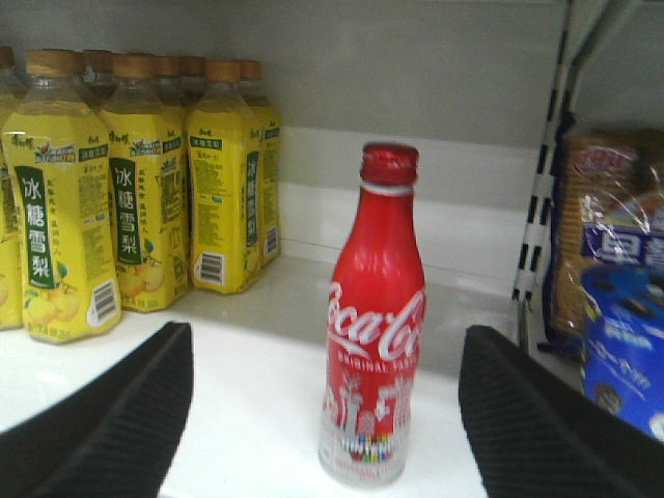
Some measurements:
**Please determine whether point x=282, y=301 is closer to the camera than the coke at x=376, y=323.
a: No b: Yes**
a

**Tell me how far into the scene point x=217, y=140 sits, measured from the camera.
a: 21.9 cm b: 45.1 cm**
b

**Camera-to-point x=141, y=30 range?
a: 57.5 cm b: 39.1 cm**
a

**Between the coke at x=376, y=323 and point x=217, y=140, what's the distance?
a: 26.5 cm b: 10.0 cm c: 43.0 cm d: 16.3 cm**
a

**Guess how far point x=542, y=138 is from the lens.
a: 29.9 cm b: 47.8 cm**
b

